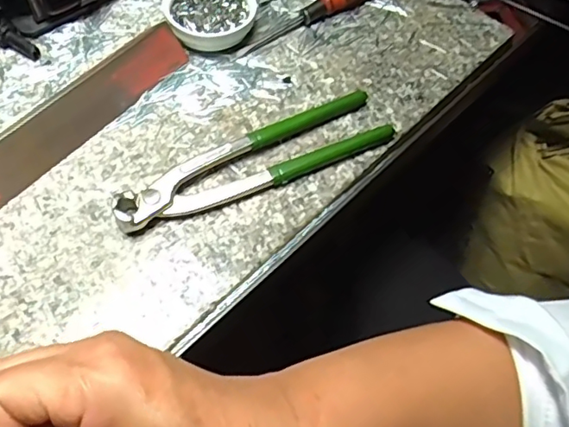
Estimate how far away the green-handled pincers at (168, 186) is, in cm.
38.3
